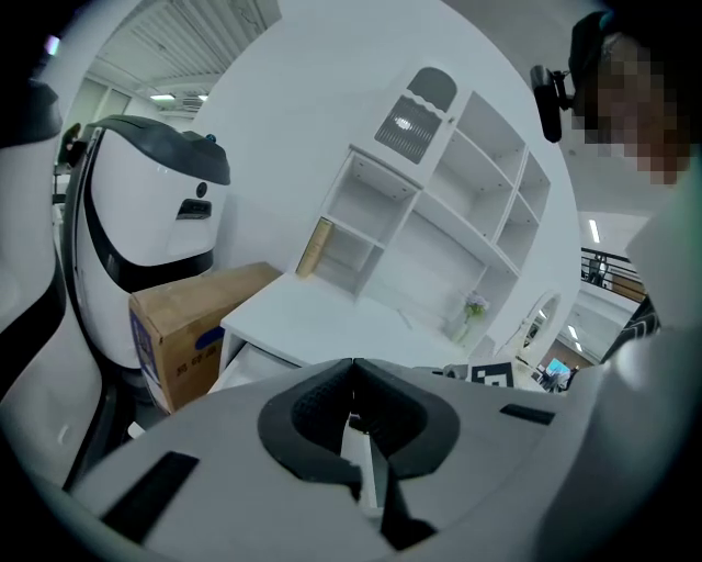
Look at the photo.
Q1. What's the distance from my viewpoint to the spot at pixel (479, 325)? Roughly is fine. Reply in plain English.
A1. About 32 inches from the camera.

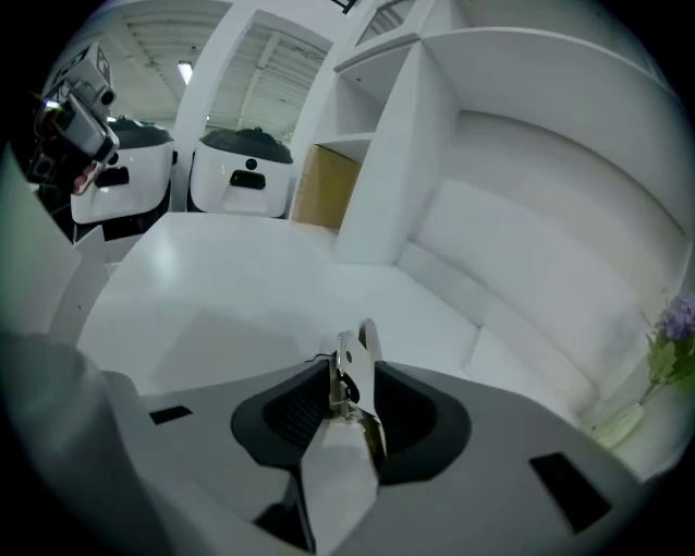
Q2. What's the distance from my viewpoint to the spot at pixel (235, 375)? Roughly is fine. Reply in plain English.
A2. About 4 inches from the camera.

